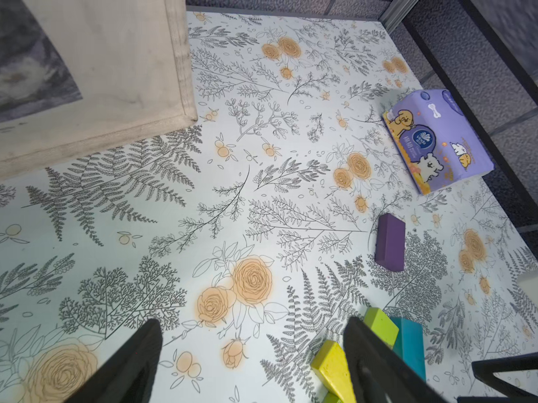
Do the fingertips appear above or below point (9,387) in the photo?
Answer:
above
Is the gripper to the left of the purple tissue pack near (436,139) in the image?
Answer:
yep
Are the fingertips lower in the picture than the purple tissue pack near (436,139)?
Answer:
yep
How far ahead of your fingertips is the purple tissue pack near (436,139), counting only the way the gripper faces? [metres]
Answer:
0.249
